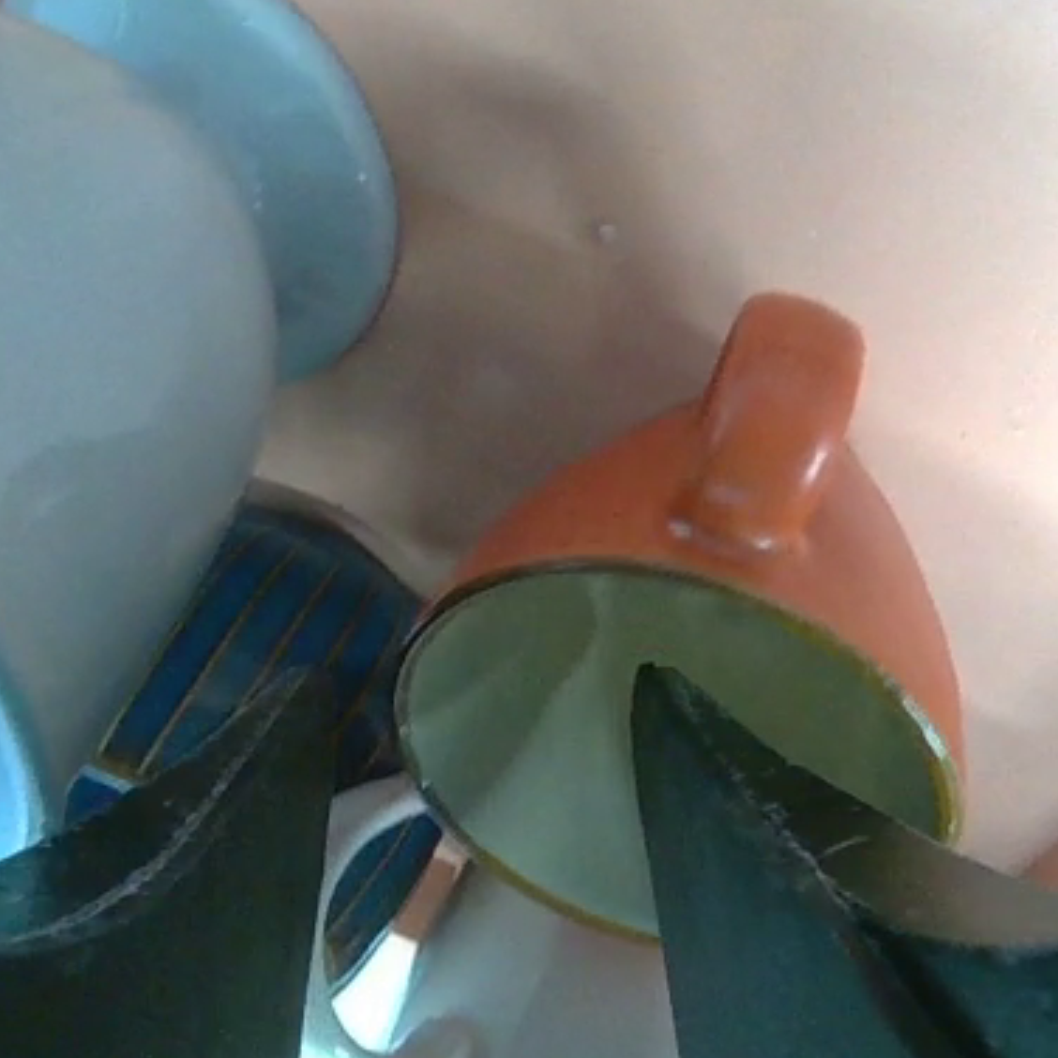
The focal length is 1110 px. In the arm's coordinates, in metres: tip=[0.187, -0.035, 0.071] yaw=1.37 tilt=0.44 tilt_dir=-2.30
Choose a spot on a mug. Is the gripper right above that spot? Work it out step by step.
Mug: pixel (724, 547)
Where the gripper would land: (482, 686)
Offset right in the picture ≈ 0.030 m
Offset up in the picture ≈ 0.039 m
Picture right, in the arm's axes = (cos(yaw), sin(yaw)) = (cos(1.37), sin(1.37)) = (0.199, 0.980)
Picture up, in the arm's axes = (-sin(yaw), cos(yaw)) = (-0.980, 0.199)
Move = offset right × picture right + offset up × picture up = 0.030 × (0.199, 0.980) + 0.039 × (-0.980, 0.199) = (-0.032, 0.037) m
Target = tip + move = (0.187, -0.035) + (-0.032, 0.037) = (0.155, 0.002) m
Distance to move = √((-0.032)² + 0.037²) = 0.049 m
Lined up (within 0.02 m)? 0.049 ≥ 0.02, so no
